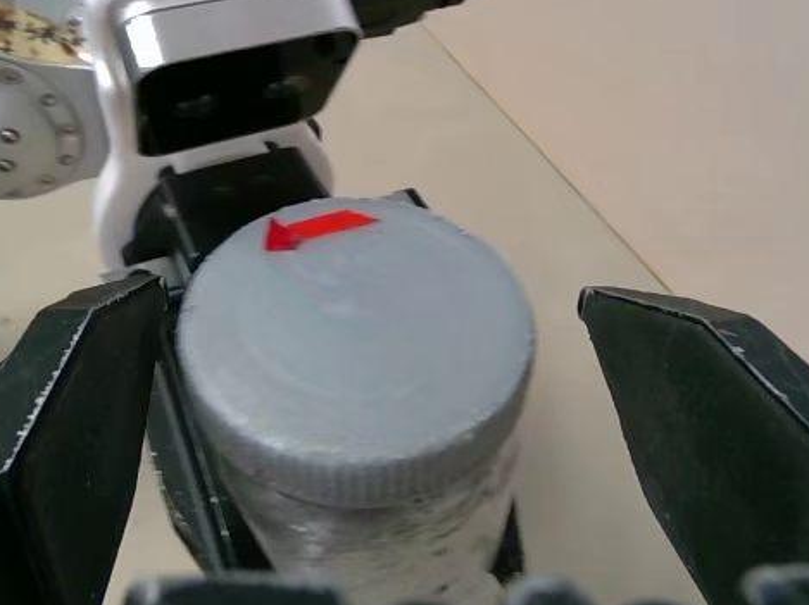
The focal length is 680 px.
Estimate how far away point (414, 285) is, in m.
0.091
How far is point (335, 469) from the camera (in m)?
0.075
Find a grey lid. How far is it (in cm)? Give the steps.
Pixel: (356, 361)
Endpoints: (180, 353), (532, 353)
Span in pixels = 532 - 180 = 352 px
Real span ~ 4.4 cm
Distance = focal length * real span / span in pixels = 680 * 4.4 / 352 = 8.5 cm
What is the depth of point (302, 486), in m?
0.079
